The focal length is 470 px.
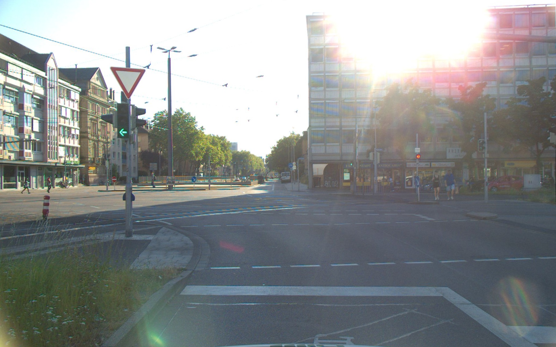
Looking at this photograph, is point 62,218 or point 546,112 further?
point 546,112

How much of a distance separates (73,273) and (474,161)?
49614 millimetres

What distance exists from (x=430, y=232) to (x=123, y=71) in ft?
29.3

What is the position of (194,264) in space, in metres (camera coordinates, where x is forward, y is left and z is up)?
(8.07, 1.52, -1.54)

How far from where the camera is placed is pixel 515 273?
7.45 m

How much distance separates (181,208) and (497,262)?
16.3 metres

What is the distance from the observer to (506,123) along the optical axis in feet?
152

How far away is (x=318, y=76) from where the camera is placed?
55.1 m

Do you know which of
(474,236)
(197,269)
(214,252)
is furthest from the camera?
(474,236)

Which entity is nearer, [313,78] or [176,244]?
[176,244]

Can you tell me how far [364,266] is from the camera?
7961 millimetres

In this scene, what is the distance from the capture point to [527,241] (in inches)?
437

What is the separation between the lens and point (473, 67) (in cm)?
5387

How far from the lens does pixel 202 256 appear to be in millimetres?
8816

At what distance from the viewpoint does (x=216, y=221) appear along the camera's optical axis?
1554 centimetres

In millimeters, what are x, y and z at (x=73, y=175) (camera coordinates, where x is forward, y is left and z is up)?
(79288, 35414, -688)

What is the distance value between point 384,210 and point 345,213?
7.75ft

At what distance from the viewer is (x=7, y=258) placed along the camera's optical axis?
545 cm

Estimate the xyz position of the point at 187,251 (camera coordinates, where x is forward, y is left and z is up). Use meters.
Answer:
(9.45, 1.92, -1.55)

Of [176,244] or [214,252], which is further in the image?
[176,244]

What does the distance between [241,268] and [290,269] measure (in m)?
0.82

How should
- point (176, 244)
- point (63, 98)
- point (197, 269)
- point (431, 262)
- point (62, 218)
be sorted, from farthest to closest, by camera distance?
point (63, 98) → point (62, 218) → point (176, 244) → point (431, 262) → point (197, 269)

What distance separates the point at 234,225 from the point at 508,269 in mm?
8262
